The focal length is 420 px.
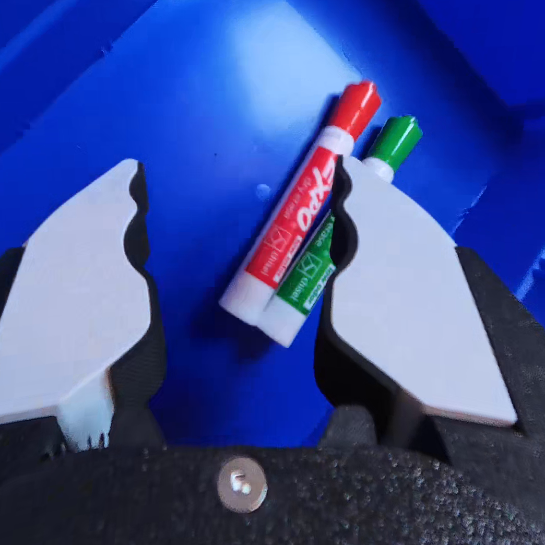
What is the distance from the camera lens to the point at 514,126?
0.230 metres

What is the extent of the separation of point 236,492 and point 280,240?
0.128m

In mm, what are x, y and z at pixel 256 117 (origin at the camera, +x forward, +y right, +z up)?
(183, -8, 73)

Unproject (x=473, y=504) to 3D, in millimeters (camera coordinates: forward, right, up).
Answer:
(56, 22, -25)

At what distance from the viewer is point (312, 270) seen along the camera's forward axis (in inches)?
7.42

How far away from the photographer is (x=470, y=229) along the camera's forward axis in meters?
0.224

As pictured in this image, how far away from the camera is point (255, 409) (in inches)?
8.25

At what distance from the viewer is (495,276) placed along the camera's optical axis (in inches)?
3.49

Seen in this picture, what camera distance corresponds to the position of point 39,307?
0.076 metres

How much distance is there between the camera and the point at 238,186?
18.7cm

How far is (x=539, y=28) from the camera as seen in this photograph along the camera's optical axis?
17.8 cm

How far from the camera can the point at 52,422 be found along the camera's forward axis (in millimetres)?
64

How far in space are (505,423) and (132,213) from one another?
0.081 metres

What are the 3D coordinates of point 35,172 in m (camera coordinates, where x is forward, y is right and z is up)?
(0.158, -0.096, 0.041)
